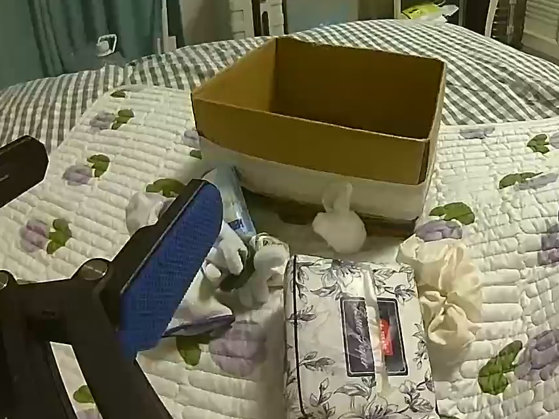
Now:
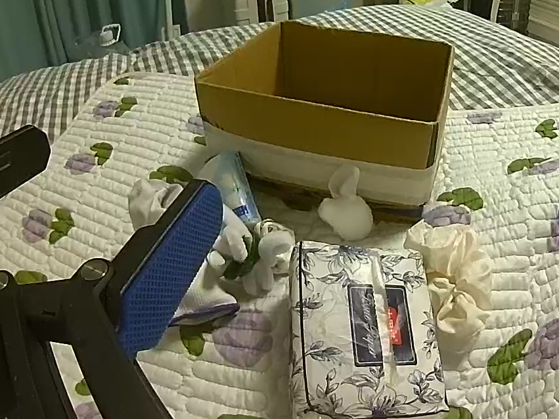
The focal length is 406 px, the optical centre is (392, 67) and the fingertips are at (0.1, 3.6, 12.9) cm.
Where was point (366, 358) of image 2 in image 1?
[358, 369]
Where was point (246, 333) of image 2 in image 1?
[241, 343]
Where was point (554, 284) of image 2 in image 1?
[544, 296]
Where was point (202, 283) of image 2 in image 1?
[198, 295]
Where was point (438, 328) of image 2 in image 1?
[429, 340]
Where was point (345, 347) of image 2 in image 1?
[338, 357]
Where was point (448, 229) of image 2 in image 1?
[440, 243]
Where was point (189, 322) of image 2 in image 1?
[185, 332]
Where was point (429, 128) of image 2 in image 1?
[420, 144]
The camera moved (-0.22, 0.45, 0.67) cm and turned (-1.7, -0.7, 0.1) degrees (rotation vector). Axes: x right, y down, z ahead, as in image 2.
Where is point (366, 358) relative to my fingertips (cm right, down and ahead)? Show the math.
In image 1: (358, 369)
Lens distortion: too large to triangulate
Depth by eye ≈ 17.1 cm
Right of the camera ≈ -1.4 cm
Down from the camera ≈ 15.2 cm
From the fingertips = (right, down, depth) - fingertips = (-1.4, 15.2, 17.1) - (0.1, 3.6, 12.9) = (-1.5, 11.6, 4.2) cm
Between the fingers? no
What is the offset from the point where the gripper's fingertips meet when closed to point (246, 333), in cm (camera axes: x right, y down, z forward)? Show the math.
In image 1: (241, 343)
Lens distortion: too large to triangulate
Depth by eye ≈ 21.9 cm
Right of the camera ≈ -9.9 cm
Down from the camera ≈ 18.1 cm
From the fingertips = (right, down, depth) - fingertips = (-9.9, 18.1, 21.9) - (0.1, 3.6, 12.9) = (-10.0, 14.5, 9.0) cm
Between the fingers? no
